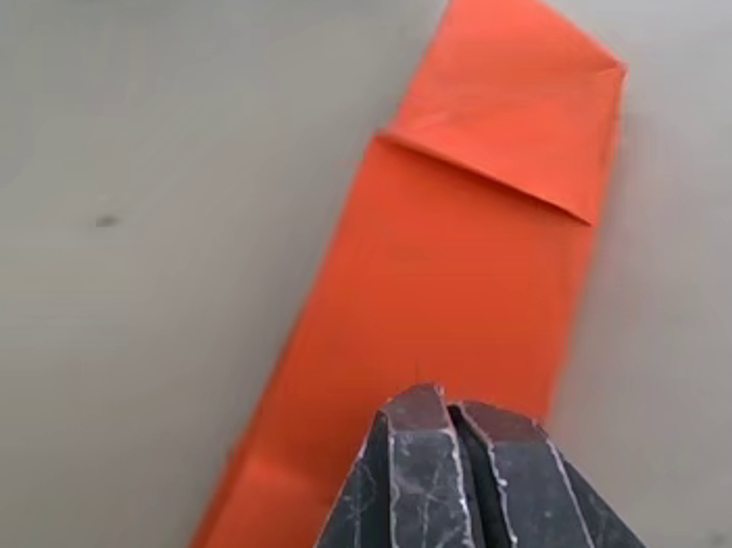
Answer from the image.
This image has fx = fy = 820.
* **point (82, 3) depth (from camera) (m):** 0.19
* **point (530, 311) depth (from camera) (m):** 0.12
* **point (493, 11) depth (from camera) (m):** 0.16
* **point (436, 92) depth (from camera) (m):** 0.14
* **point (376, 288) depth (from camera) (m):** 0.12
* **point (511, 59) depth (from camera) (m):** 0.15
